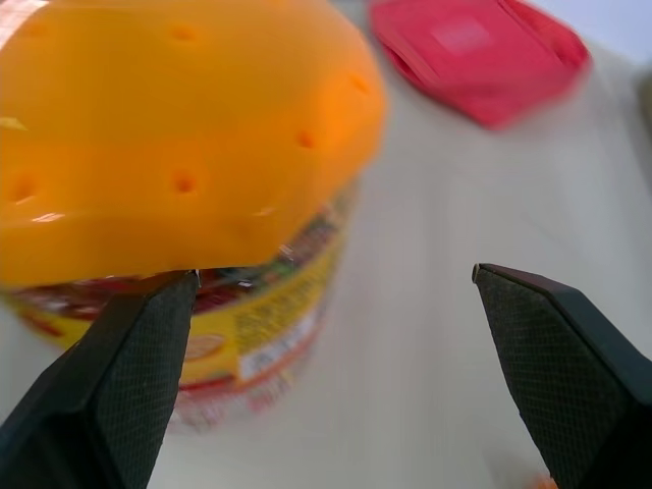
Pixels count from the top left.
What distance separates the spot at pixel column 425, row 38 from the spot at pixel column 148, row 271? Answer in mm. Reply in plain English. Going straight from the spot at pixel column 425, row 38 to the spot at pixel column 148, row 271 covers 483 millimeters.
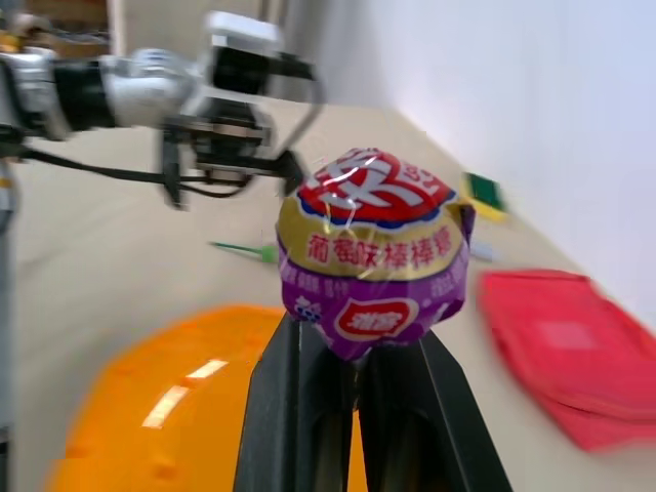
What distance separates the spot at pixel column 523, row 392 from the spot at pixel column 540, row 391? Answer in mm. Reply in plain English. Going straight from the spot at pixel column 523, row 392 to the spot at pixel column 540, row 391 covers 20 millimeters.
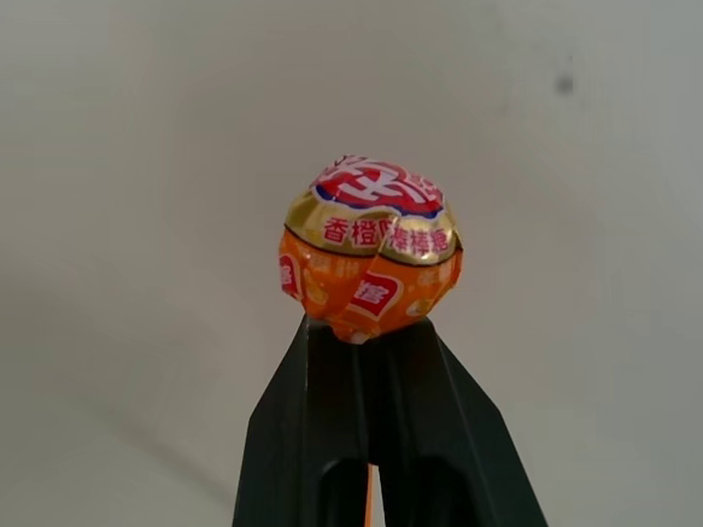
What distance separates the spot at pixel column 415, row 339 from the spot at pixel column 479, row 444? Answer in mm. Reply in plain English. Going straight from the spot at pixel column 415, row 339 to the spot at pixel column 479, row 444 covers 18 millimeters.
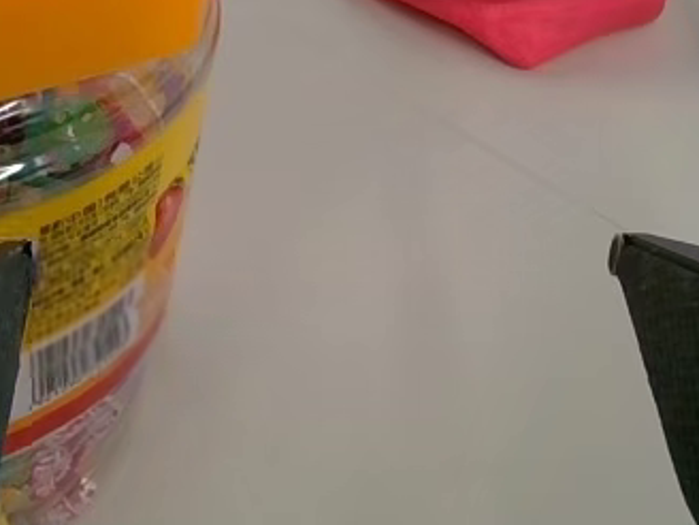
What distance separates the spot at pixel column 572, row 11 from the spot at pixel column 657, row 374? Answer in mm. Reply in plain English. Going straight from the spot at pixel column 572, row 11 to the spot at pixel column 657, row 374 covers 435 millimeters.
